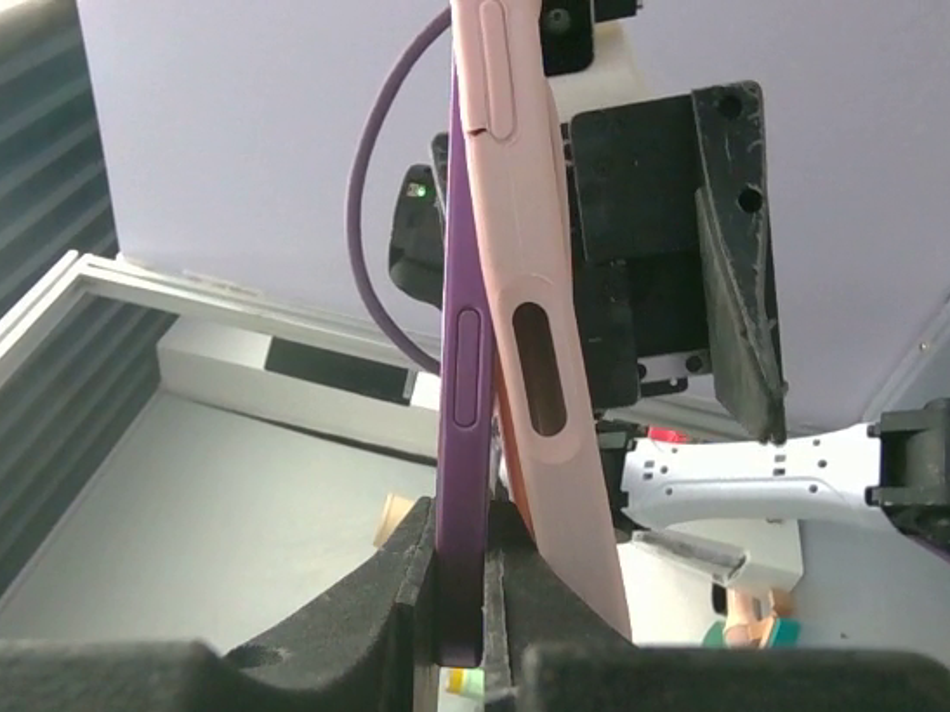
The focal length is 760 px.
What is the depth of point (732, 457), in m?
0.555
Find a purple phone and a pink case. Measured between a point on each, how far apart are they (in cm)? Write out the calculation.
Purple phone: at (466, 363), depth ≈ 11.4 cm
Pink case: at (507, 105), depth ≈ 11.3 cm
Offset across the image ≈ 3.9 cm
Depth offset = 11.4 - 11.3 = 0.1 cm
Straight-line distance = √(offset across the image² + depth offset²) = √(3.9² + 0.1²) = 3.9 cm
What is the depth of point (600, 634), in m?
0.080
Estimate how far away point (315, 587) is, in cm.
313.8
